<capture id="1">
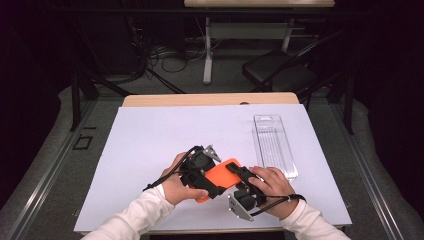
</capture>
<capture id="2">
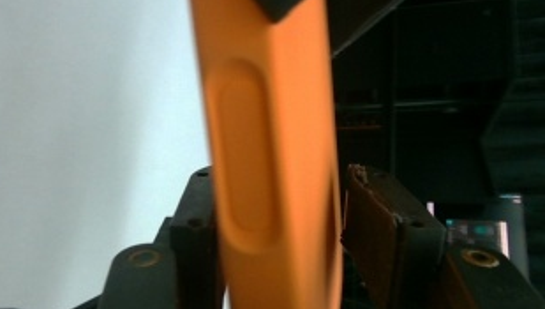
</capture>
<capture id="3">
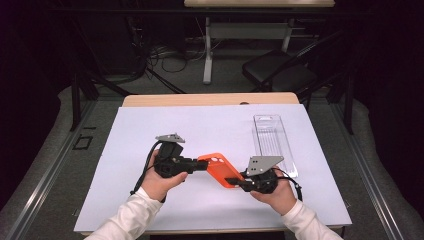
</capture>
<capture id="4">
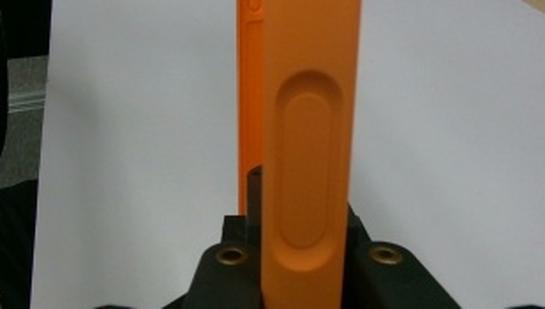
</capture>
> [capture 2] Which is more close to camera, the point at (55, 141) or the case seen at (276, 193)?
The case seen at (276, 193) is the nearer one.
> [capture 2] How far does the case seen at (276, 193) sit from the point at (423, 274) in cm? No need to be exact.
Around 4 centimeters.
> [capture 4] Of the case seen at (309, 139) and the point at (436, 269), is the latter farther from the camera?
yes
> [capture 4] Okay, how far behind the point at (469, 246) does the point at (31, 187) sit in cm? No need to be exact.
Close to 11 centimeters.
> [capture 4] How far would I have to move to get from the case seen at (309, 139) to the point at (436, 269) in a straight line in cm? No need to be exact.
Looks like 18 centimeters.
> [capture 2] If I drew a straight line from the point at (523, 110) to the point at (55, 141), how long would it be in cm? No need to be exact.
Straight line: 261 centimeters.
